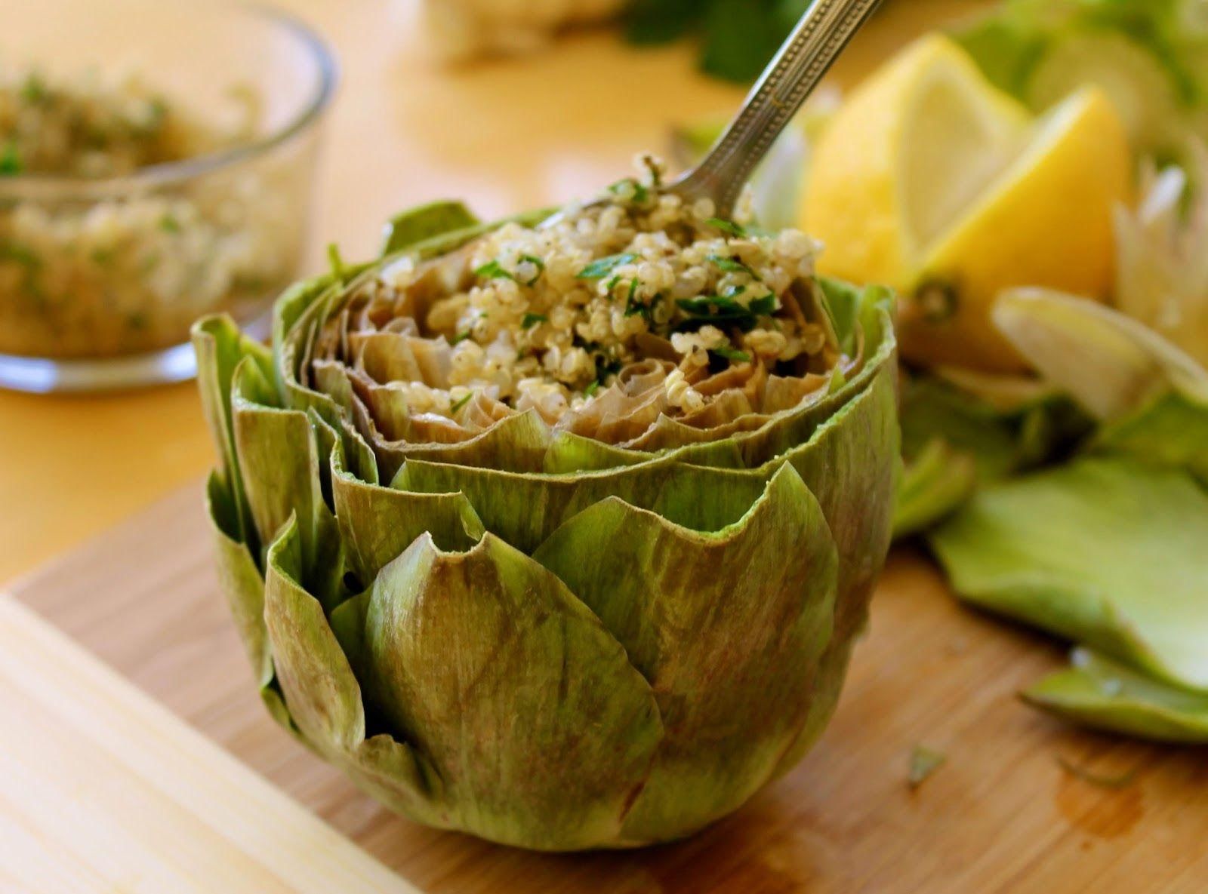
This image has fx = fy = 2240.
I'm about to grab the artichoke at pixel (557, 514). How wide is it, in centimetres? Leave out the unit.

9.8

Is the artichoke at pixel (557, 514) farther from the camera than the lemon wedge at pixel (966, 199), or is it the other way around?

lemon wedge

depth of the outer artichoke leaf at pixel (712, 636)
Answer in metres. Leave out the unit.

0.314

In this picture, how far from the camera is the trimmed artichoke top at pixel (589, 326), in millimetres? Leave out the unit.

332

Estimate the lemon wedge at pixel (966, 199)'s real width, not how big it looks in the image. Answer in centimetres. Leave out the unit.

6.2

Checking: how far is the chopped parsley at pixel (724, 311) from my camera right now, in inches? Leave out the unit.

13.1

